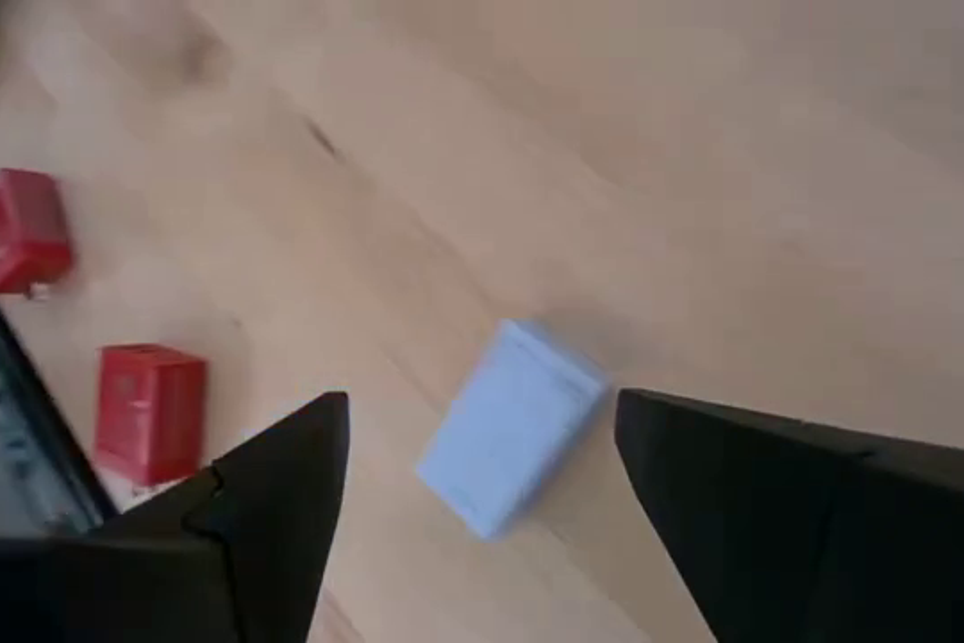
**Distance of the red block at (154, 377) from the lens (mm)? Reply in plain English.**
Relative to the camera, the red block at (154, 377) sits at a depth of 252 millimeters.

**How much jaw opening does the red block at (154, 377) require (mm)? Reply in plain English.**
The true width of the red block at (154, 377) is 49 millimeters.

